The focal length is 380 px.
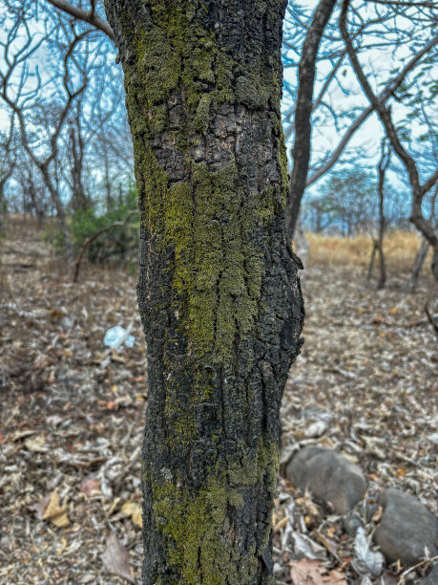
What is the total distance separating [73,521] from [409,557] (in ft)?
5.85

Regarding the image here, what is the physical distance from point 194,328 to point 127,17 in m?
0.72

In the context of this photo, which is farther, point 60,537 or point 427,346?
point 427,346

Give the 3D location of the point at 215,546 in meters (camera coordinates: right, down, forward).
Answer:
(-0.01, 0.63, 0.95)

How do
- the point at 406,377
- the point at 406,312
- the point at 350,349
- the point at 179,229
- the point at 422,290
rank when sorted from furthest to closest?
the point at 422,290
the point at 406,312
the point at 350,349
the point at 406,377
the point at 179,229

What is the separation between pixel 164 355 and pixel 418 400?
333 cm

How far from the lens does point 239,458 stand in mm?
933

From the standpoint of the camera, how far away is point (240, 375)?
0.90 metres

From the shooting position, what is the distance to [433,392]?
3598 millimetres

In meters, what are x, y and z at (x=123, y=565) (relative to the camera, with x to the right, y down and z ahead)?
(-0.47, 1.35, 1.88)

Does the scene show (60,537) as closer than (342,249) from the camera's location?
Yes

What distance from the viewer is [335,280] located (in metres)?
7.87

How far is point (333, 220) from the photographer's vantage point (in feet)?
63.2

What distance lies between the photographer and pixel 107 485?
234 centimetres

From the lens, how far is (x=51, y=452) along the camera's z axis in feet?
8.23

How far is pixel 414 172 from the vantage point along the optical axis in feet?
8.39

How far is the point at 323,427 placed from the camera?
303cm

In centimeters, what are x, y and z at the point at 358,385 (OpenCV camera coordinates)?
(139, 93, 380)

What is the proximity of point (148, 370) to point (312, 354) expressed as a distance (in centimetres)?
380

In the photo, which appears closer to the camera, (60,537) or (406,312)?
(60,537)

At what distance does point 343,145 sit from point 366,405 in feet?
8.47

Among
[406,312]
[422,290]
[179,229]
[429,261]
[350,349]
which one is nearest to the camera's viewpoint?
[179,229]

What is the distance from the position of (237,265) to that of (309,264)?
8766mm
